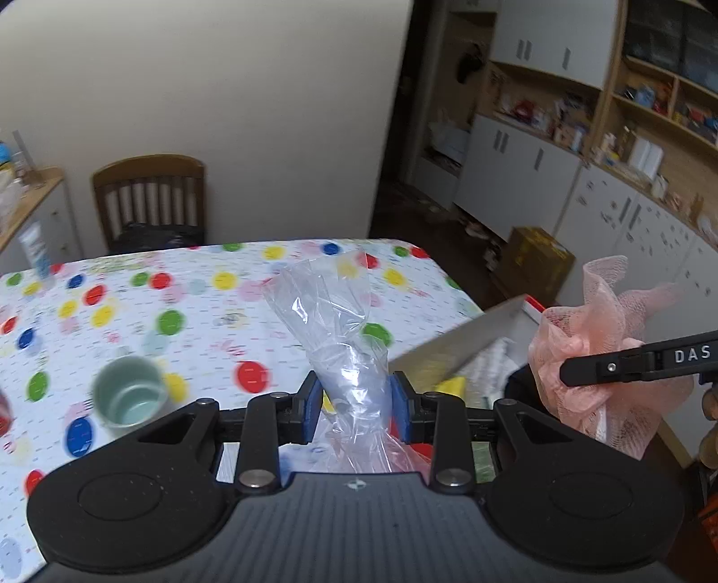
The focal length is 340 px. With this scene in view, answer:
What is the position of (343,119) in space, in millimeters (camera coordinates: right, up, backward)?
(-47, 665, -1127)

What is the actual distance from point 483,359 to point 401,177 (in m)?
2.945

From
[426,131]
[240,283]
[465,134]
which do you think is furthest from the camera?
[426,131]

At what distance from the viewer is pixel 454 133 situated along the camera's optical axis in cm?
250.8

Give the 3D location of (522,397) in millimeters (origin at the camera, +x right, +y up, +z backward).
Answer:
(169, -101, -302)

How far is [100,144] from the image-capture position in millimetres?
794

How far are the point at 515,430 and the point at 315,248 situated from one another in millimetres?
567

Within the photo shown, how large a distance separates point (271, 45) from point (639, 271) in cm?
190.8

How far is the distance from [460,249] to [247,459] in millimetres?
2402

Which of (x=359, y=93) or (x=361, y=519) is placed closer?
(x=361, y=519)

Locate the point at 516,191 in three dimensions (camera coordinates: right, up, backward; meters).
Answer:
(1.056, 0.707, -1.965)

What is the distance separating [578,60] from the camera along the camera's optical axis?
1237 mm

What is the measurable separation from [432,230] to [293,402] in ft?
8.220

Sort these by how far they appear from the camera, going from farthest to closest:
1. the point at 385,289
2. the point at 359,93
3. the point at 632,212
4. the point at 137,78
the point at 632,212, the point at 359,93, the point at 137,78, the point at 385,289

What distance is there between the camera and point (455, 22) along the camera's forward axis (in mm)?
2070

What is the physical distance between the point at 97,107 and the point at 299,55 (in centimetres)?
70.8

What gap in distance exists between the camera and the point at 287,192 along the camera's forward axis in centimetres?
122.8

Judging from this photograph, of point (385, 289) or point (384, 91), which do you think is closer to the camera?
point (385, 289)

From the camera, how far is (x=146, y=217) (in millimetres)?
1012

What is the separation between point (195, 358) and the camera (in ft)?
1.240

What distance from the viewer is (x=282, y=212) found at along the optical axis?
127.1 centimetres

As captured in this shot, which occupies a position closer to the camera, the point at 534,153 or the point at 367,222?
the point at 367,222

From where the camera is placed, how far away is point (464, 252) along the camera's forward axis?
2.283m
